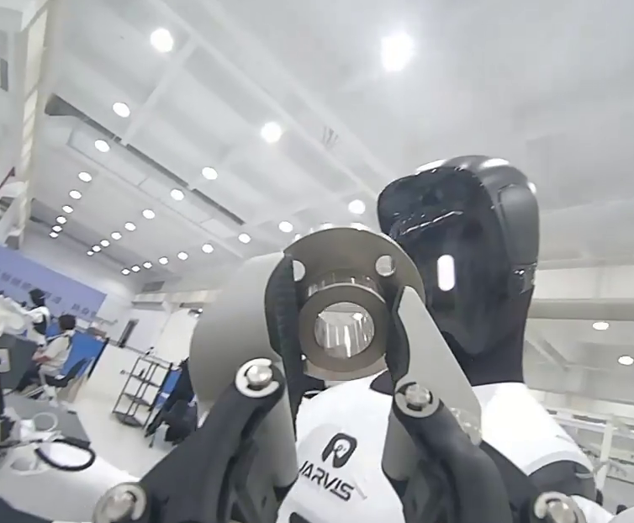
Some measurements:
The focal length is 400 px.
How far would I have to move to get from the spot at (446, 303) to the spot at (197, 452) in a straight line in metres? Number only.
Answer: 0.40
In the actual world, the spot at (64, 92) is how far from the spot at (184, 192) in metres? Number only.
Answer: 2.73
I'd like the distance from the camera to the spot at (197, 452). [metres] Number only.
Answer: 0.07
